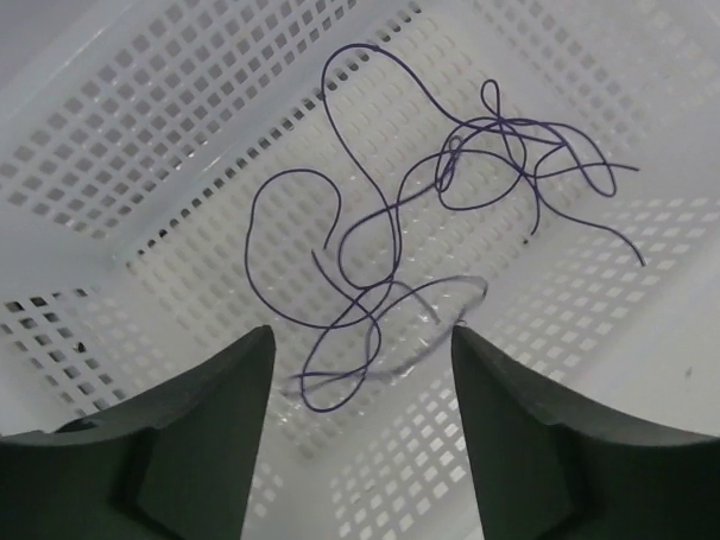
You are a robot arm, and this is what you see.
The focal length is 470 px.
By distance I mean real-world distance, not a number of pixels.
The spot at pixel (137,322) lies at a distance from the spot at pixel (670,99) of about 12.5 inches.
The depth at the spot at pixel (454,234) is 11.8 inches.
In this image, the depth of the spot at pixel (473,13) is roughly 11.7 inches.
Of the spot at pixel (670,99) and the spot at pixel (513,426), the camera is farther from the spot at pixel (670,99).
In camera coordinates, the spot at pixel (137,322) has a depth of 10.8 inches.
